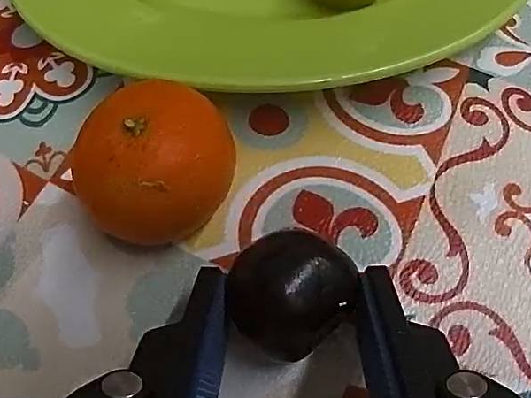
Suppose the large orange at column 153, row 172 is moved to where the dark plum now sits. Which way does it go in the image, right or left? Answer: right
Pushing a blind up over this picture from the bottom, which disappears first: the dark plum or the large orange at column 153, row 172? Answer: the dark plum
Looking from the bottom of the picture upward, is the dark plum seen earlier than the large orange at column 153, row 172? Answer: yes
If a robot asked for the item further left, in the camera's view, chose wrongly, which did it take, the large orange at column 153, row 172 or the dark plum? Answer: the dark plum
